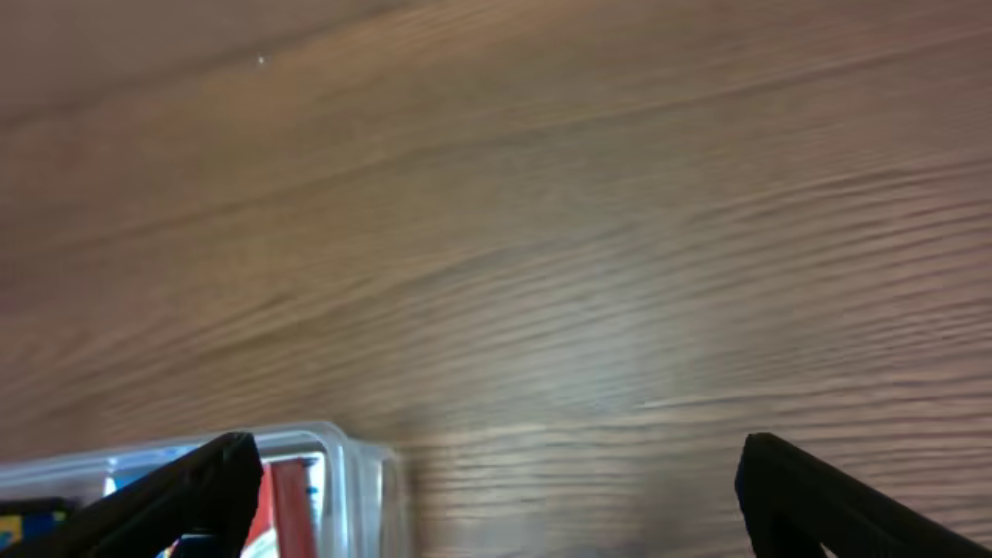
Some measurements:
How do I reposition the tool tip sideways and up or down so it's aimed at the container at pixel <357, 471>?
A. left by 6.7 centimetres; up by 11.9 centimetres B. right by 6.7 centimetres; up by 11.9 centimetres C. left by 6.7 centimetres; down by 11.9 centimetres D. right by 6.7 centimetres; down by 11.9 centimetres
C. left by 6.7 centimetres; down by 11.9 centimetres

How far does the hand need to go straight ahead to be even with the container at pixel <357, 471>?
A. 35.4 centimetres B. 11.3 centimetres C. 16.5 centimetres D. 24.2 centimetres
B. 11.3 centimetres

